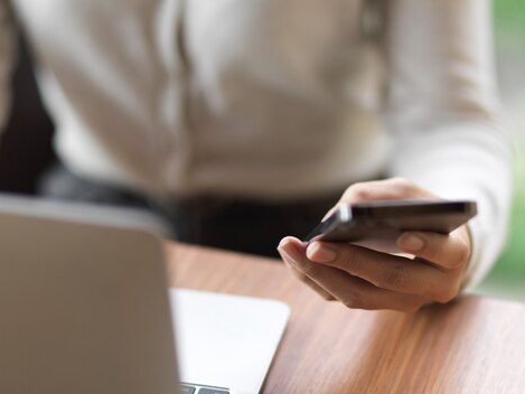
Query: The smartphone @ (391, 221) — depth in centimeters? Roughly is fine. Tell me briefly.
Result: Maybe 74 cm.
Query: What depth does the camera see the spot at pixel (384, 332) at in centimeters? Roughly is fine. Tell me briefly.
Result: 91 cm from the camera.
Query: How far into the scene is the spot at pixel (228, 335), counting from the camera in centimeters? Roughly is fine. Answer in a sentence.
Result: It's roughly 89 cm from the lens.
